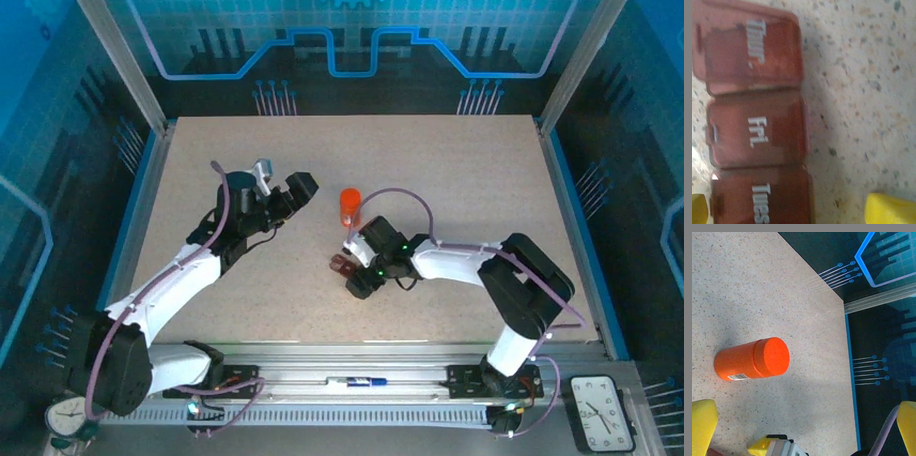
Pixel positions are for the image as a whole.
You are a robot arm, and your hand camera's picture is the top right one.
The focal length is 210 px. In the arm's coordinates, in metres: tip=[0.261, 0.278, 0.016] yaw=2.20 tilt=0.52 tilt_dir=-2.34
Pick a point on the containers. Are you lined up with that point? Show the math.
Containers: pixel (756, 141)
Spot straight below the gripper: (785, 204)
Offset right in the image: about -0.011 m
Offset up in the image: about 0.029 m
Image right, in the arm's axes = (cos(yaw), sin(yaw)) = (cos(2.20), sin(2.20)) = (-0.589, 0.808)
Image up, in the arm's axes = (-sin(yaw), cos(yaw)) = (-0.808, -0.589)
Move = offset right * image right + offset up * image up = -0.011 * (-0.589, 0.808) + 0.029 * (-0.808, -0.589) = (-0.017, -0.026) m
Goal = tip + move = (0.261, 0.278) + (-0.017, -0.026) = (0.244, 0.252) m
Length of the move = sqrt((-0.017)^2 + (-0.026)^2) = 0.031 m
Lined up (within 0.02 m)? 0.031 >= 0.02, so no
